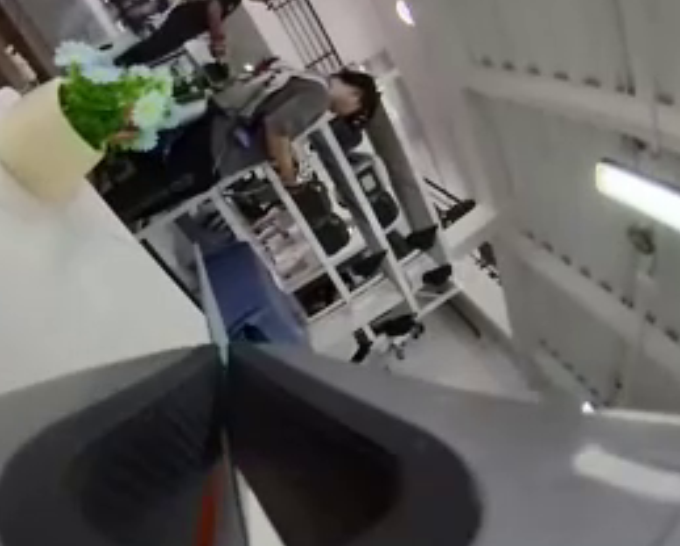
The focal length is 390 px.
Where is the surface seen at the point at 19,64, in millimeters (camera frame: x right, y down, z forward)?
(-1682, -1058, 1438)

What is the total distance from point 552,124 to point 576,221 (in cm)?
96.5

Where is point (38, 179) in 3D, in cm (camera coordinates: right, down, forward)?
(-28.4, -7.6, 29.7)

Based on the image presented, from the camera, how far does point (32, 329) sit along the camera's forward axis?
24.2 centimetres

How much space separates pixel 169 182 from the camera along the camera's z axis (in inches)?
65.49

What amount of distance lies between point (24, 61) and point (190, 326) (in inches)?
83.37

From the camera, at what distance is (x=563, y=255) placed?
393.4 centimetres

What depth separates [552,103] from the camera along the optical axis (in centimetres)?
240.8

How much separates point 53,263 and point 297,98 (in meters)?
1.552

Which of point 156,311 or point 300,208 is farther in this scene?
point 300,208

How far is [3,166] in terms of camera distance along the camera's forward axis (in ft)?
0.879

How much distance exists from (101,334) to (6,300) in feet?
0.376

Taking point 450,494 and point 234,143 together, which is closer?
point 450,494

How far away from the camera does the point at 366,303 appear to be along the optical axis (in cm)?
393.1

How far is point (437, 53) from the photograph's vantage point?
9.695 feet

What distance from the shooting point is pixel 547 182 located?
337.6 cm

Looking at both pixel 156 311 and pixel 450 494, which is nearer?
pixel 450 494

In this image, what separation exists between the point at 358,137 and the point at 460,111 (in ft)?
4.263

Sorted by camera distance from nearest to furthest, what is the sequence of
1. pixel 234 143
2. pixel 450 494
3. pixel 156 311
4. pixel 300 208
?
pixel 450 494, pixel 156 311, pixel 234 143, pixel 300 208

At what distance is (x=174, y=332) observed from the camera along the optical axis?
19.78 inches

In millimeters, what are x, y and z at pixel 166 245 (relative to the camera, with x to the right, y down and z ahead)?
(-1088, -141, 2380)

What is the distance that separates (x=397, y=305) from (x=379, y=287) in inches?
9.77

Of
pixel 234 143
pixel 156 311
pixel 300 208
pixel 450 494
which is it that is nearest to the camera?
pixel 450 494
